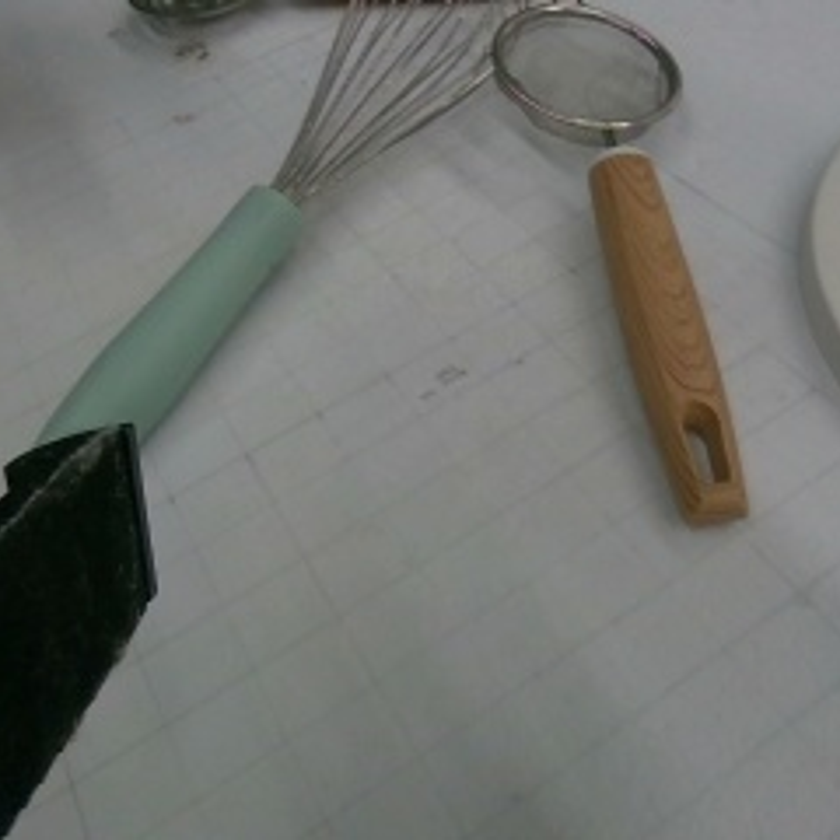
is the handle at [659, 316] over 0.4 inches wide

Yes.

How far from the handle at [659, 316] is the whisk at [407, 64]? Round it. Spell it out.

Seven inches.

What's the distance from my viewpoint to the whisk at [407, 64]? Round it. Spell it out.

Thirteen inches.

